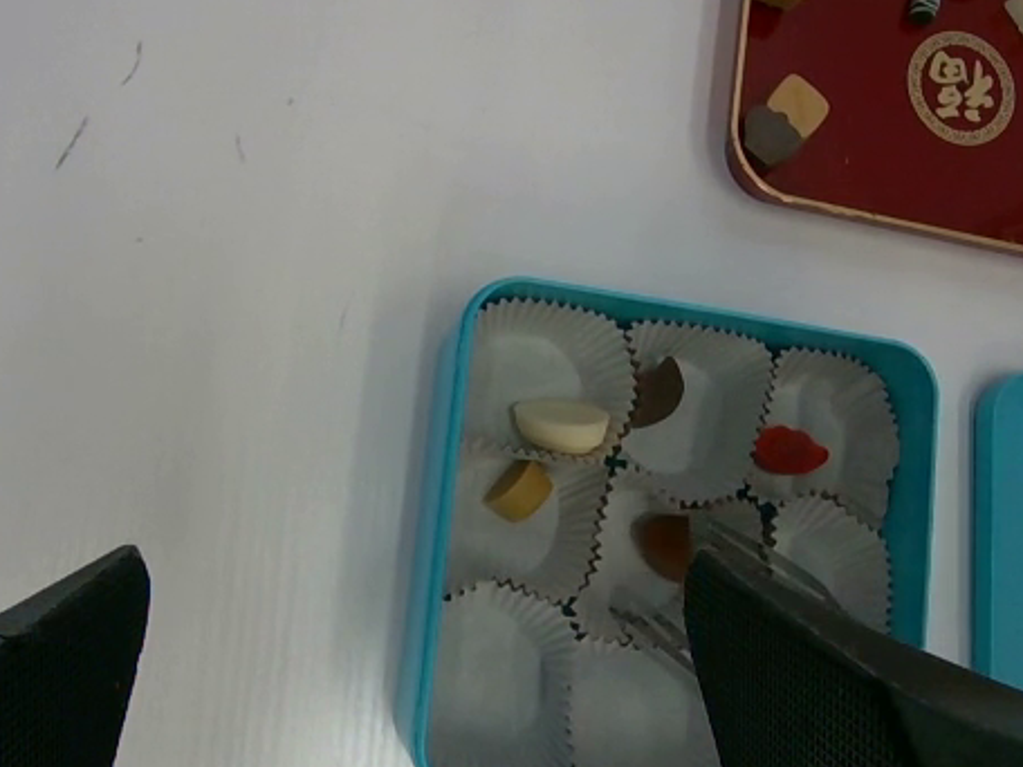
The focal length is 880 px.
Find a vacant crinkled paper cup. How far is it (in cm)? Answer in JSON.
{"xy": [505, 642], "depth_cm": 34.6}
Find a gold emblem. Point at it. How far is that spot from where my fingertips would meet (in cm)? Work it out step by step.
Where the fingertips would meet: pixel (415, 577), depth ≈ 14.9 cm
Gold emblem: pixel (959, 77), depth ≈ 40.3 cm
Ahead = object depth - fingertip depth = 40.3 - 14.9 = 25.4 cm
Right of the fingertips ≈ 24.6 cm
Down from the fingertips ≈ -19.9 cm
Straight-line distance = √(ahead² + right² + down²) = √(25.4² + 24.6² + (-19.9)²) = 40.6 cm
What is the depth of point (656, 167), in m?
0.378
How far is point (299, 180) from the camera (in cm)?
35.5
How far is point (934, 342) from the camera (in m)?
0.391
